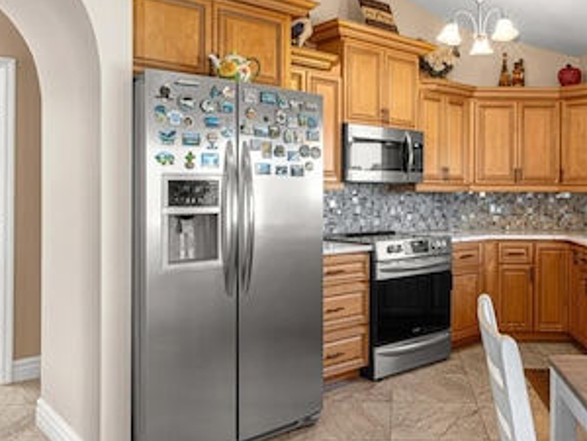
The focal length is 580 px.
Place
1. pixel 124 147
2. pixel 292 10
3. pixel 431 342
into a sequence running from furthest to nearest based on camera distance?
pixel 431 342, pixel 292 10, pixel 124 147

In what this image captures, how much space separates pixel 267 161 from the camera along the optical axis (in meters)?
2.94

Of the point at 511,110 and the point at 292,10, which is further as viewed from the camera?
the point at 511,110

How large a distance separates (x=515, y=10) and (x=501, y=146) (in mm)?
1146

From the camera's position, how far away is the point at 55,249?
3156mm

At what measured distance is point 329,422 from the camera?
3289 millimetres

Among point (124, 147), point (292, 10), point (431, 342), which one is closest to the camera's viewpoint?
point (124, 147)

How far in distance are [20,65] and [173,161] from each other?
7.38 feet

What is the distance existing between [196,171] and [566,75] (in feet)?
11.9

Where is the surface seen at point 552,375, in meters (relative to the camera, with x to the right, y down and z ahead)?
(0.71, 0.42, 1.50)

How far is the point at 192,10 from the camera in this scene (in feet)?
9.99

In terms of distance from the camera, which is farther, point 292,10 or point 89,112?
point 292,10

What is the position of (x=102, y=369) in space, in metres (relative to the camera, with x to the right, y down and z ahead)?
(-0.77, 0.61, 2.73)

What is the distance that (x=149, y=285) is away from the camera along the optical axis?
267 centimetres

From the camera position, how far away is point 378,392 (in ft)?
12.1

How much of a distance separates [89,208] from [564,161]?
371 centimetres

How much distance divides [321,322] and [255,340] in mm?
442

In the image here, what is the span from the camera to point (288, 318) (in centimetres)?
309

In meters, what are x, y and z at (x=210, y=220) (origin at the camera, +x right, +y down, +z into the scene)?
(-0.36, -0.01, 2.83)

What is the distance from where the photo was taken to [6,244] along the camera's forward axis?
4.31m

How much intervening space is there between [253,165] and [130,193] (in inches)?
21.8

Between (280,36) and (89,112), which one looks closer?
(89,112)

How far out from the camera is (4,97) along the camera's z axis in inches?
169
